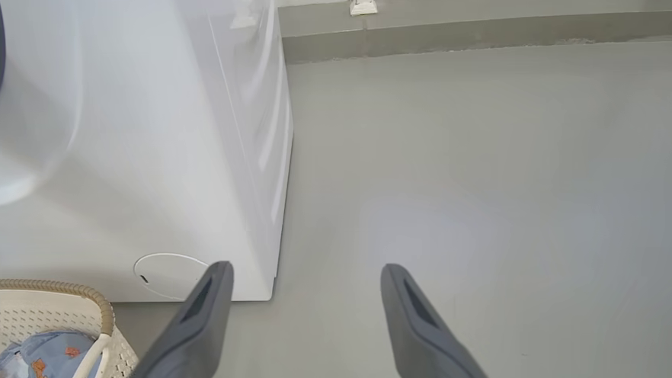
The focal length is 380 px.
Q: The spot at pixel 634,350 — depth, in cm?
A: 42 cm
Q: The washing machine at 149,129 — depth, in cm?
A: 28 cm
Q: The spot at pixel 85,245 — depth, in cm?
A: 38 cm
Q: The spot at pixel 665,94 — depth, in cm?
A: 77 cm
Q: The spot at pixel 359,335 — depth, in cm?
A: 45 cm
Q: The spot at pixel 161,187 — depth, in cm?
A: 33 cm
